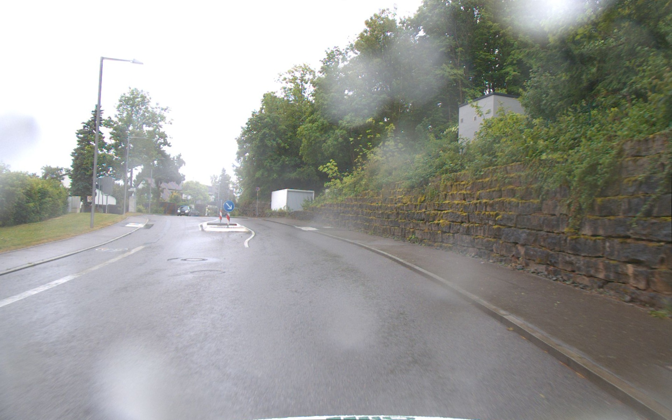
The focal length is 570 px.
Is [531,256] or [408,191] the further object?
[408,191]

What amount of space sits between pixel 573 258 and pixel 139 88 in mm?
68340

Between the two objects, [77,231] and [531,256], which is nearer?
[531,256]

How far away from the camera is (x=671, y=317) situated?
25.2 feet

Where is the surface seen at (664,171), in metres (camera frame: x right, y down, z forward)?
(5.32, -0.55, 9.30)

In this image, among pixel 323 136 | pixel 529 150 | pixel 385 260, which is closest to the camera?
pixel 529 150

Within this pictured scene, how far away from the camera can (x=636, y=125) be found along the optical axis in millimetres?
10751

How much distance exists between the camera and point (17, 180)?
28.8m

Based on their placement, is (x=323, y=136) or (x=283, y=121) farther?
(x=283, y=121)

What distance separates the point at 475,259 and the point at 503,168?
9.58ft

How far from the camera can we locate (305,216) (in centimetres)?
4654

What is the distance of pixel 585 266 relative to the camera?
1087cm

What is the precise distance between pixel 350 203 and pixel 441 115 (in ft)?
57.6

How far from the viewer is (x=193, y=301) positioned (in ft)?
30.1

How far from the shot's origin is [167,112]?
70.1 m

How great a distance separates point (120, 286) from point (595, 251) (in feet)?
29.4

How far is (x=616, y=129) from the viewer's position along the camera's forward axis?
11.7m

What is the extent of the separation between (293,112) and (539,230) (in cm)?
5475

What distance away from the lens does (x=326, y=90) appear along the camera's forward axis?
53101 mm

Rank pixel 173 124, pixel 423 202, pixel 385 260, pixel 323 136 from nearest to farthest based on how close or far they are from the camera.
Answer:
pixel 385 260 < pixel 423 202 < pixel 323 136 < pixel 173 124

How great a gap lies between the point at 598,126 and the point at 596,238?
3.35 metres

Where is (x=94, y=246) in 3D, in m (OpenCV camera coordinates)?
(-8.47, 1.30, 19.38)

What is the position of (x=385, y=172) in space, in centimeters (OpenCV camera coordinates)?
(251, -190, 3247)
